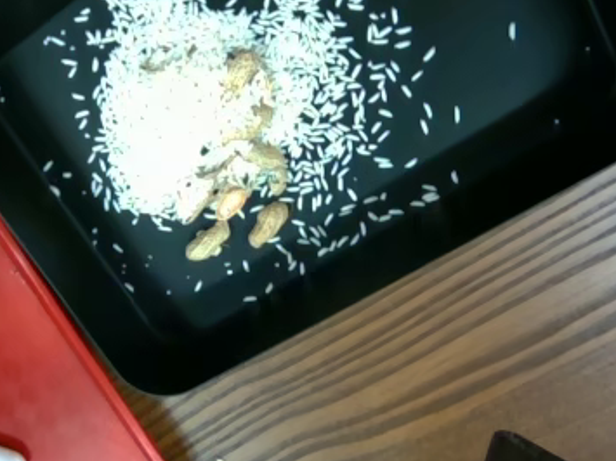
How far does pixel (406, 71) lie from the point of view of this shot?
roughly 26.3 centimetres

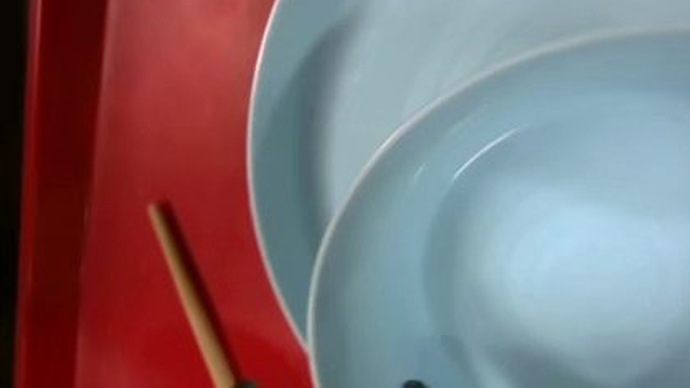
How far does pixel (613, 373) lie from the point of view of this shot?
roughly 14.1 centimetres

